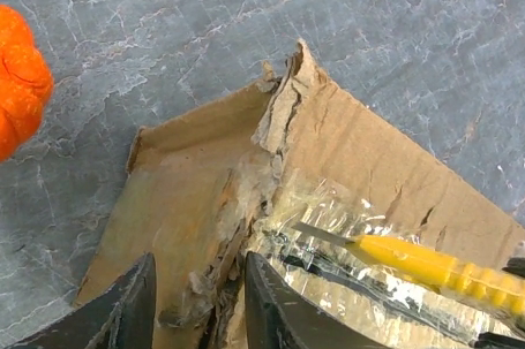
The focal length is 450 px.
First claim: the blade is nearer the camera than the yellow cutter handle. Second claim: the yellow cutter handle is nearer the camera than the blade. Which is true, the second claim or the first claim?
The second claim
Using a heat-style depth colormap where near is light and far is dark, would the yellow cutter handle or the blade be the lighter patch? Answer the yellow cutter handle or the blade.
The yellow cutter handle
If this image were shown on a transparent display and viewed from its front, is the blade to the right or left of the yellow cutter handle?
Left
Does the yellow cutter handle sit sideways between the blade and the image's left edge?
No
